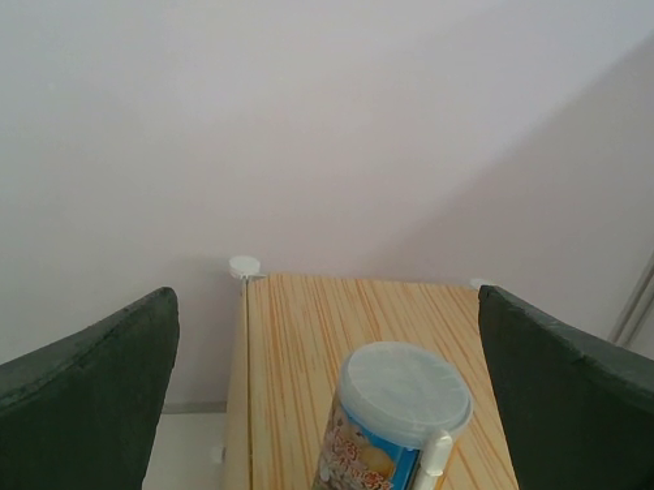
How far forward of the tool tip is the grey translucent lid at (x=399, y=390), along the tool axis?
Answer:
around 1.5 centimeters
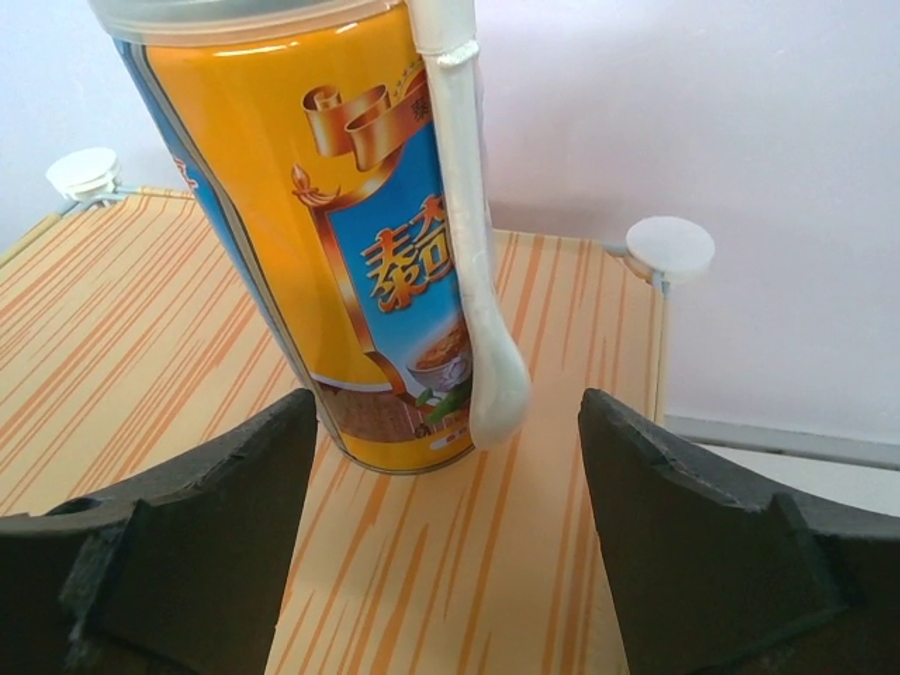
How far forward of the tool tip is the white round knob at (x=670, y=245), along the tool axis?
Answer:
around 9.4 centimeters
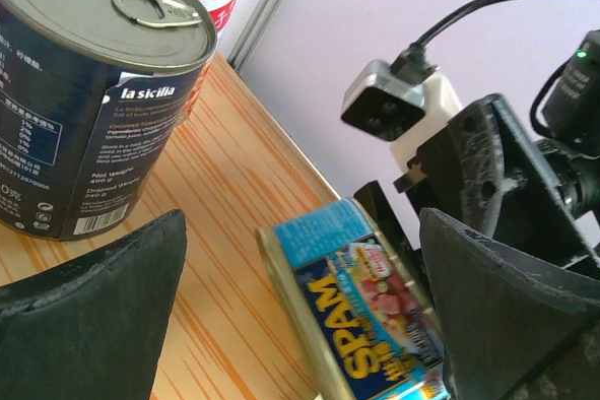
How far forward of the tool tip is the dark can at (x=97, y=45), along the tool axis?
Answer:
around 2.7 centimeters
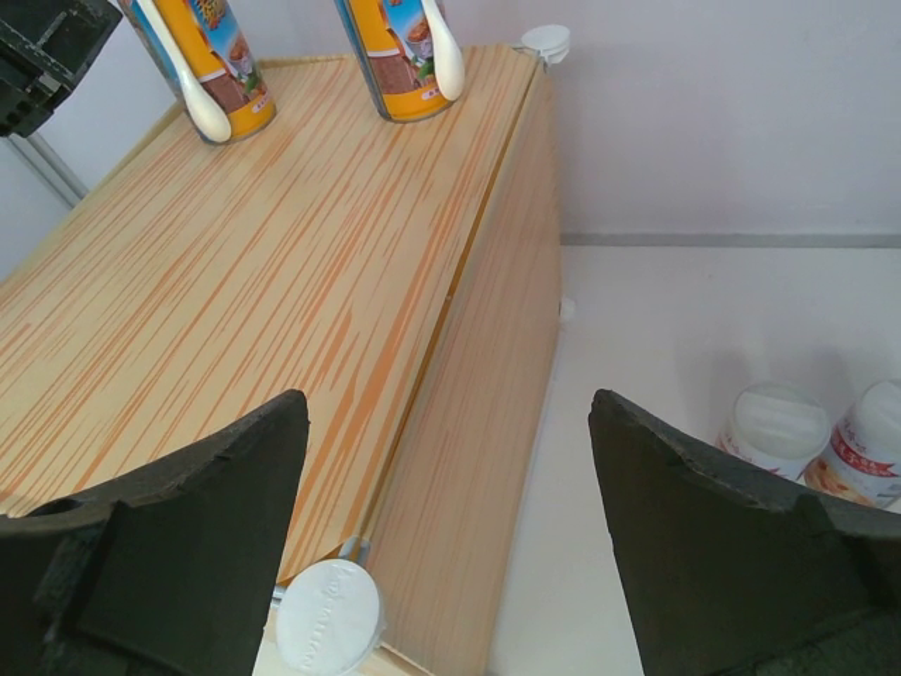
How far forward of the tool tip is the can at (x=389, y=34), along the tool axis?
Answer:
around 27.4 centimeters
